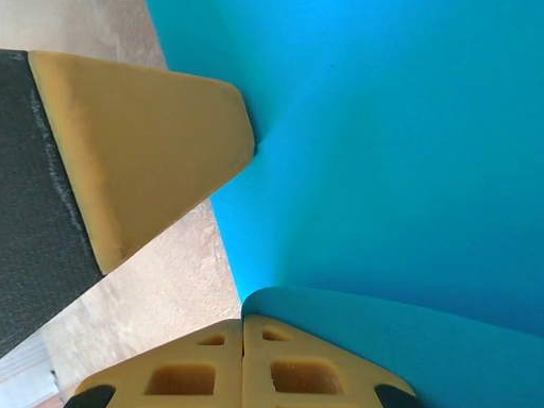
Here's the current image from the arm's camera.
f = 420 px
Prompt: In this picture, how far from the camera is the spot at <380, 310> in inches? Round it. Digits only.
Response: 3

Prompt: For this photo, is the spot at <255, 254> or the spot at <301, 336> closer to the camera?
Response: spot at <301, 336>

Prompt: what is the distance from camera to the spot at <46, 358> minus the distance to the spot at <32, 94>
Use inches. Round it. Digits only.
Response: 22

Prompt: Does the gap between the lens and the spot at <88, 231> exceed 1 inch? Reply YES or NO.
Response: YES

